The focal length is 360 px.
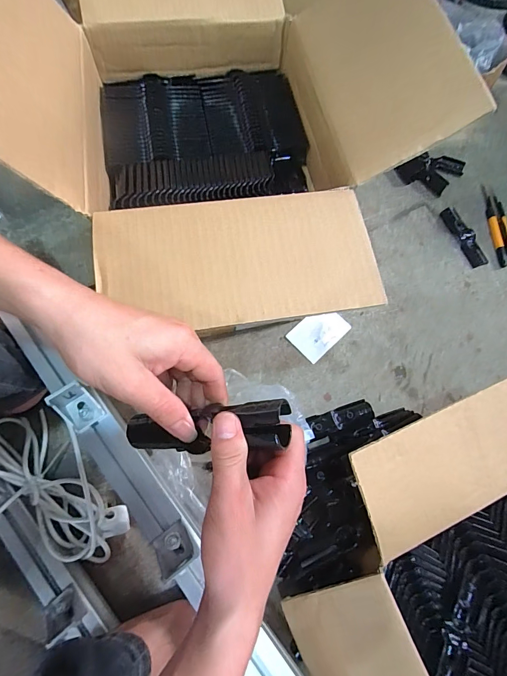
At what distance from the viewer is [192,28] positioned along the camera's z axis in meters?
0.509

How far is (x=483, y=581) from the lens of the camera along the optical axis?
0.420m

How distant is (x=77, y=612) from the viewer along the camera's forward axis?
417 millimetres

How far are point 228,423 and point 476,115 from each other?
0.355m

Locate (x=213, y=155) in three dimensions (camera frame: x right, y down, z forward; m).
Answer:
(-0.052, -0.239, 0.488)

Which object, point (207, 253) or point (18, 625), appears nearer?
point (207, 253)

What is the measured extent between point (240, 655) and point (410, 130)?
46.2 cm

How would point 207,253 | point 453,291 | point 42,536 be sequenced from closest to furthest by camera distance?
1. point 207,253
2. point 42,536
3. point 453,291

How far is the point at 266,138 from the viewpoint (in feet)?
1.659

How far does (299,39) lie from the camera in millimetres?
525

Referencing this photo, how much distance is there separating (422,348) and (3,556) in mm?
698

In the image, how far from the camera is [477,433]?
0.385 m

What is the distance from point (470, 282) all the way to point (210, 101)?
0.529 m

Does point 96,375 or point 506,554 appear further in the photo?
point 506,554

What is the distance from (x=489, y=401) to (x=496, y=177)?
0.584m

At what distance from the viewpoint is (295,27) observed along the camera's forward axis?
518mm

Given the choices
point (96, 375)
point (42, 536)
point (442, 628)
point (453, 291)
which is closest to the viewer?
point (96, 375)

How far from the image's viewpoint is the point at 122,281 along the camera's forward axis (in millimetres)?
332

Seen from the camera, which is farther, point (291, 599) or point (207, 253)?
point (291, 599)

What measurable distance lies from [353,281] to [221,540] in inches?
9.75

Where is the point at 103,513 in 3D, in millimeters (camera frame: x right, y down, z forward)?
(-191, 226, 460)

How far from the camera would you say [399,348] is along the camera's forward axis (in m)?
0.608

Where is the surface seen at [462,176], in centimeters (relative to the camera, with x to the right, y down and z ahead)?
(42.9, -33.0, 73.5)
